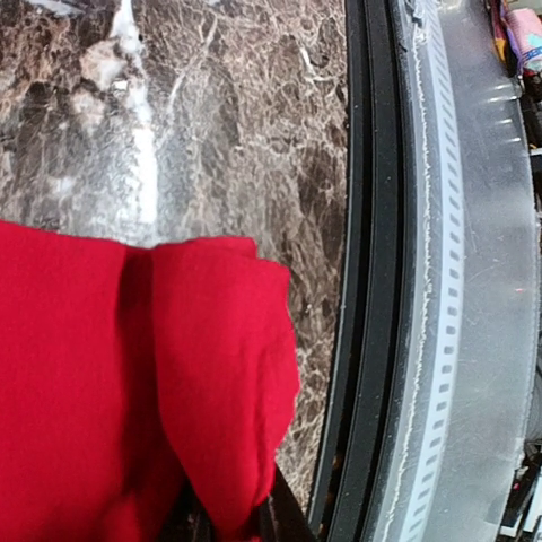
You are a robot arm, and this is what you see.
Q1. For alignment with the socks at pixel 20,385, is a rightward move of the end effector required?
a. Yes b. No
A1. b

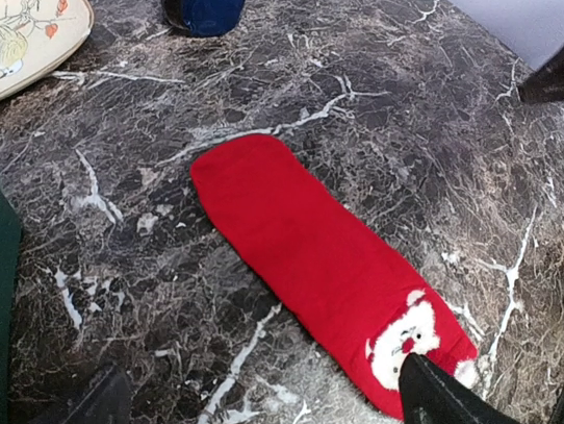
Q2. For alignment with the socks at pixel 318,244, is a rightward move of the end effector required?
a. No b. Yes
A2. b

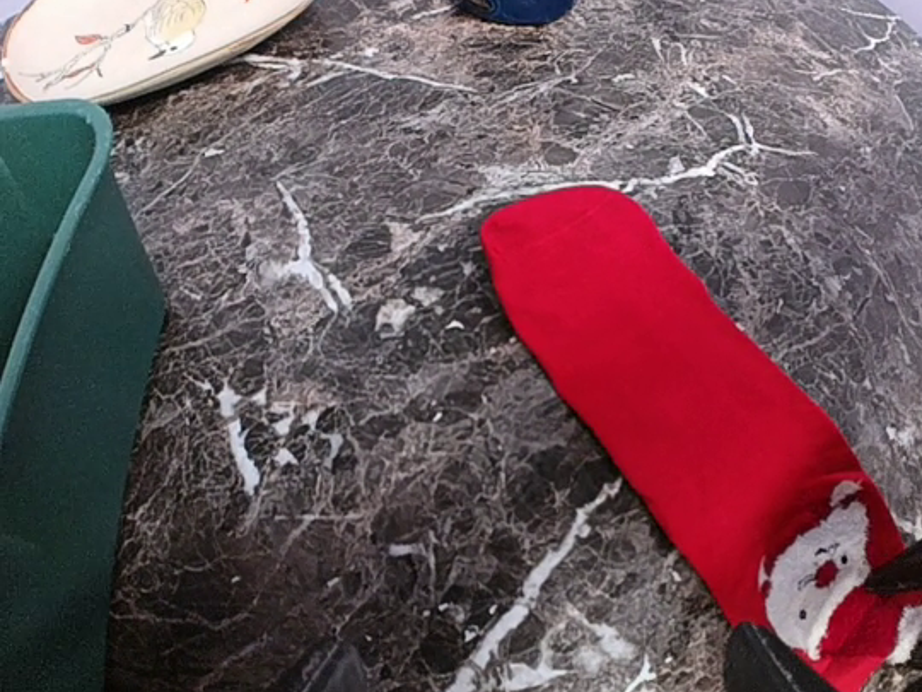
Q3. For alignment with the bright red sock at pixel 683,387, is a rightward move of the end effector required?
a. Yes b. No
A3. a

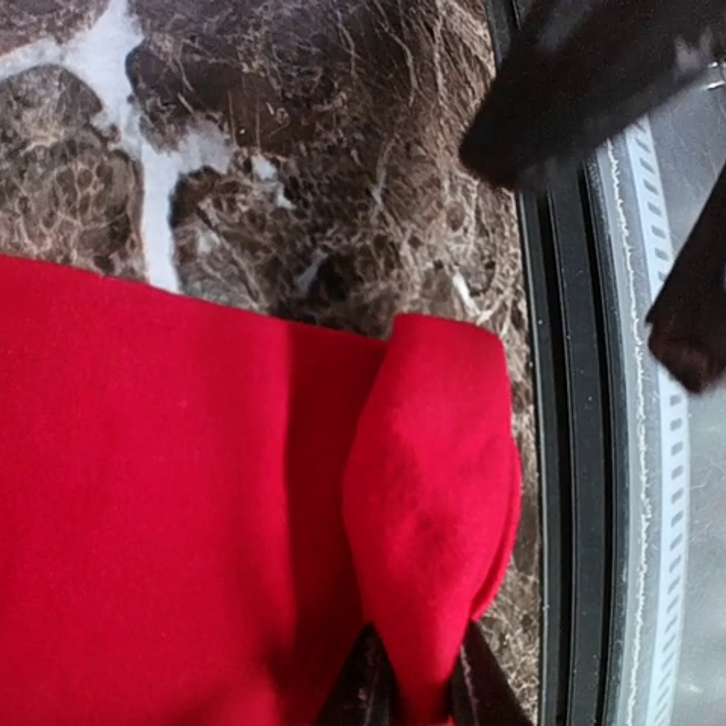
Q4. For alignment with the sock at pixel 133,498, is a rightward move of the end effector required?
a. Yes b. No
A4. b

